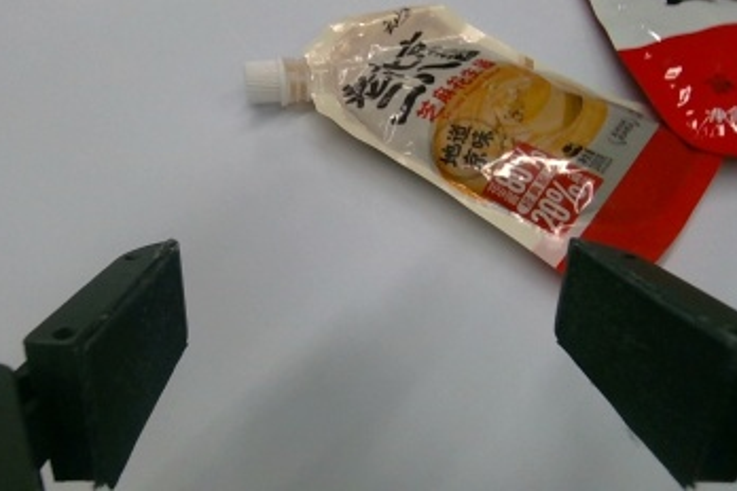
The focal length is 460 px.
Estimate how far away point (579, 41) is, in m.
0.208
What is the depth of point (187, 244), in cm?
17.1
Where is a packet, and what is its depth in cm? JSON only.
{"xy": [560, 166], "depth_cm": 15.2}
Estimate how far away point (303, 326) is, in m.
0.150
